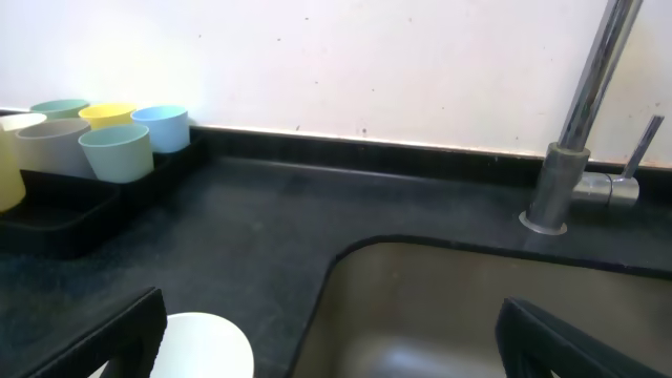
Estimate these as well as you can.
What side-to-side motion aligns the claw with the faucet at <588, 96> (inches)? Round it. -> 9 right
Is the gap between the fingertips and the white cup at <205, 347> smaller than 6 inches? -> yep
How far should I advance the hand so its fingertips are level with the faucet at <588, 96> (inches)? Round it. -> 10
